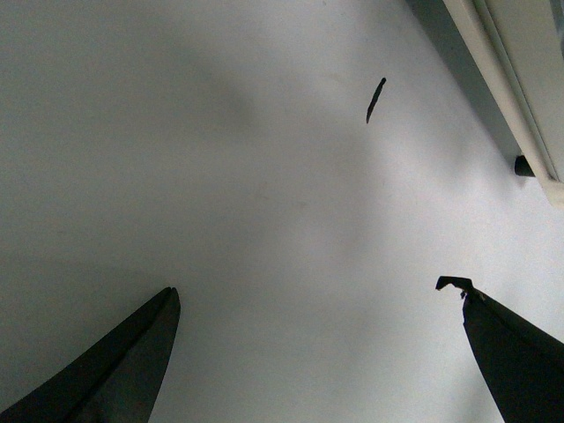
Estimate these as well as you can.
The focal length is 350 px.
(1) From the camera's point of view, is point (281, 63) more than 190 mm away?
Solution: no
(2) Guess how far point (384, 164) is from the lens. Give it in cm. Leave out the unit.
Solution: 15.7
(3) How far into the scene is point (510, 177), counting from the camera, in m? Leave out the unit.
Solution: 0.267
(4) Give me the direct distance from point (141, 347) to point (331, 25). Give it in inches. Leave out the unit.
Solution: 4.7
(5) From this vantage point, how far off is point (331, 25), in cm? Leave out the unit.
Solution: 12.4
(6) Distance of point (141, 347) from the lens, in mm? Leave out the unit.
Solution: 78
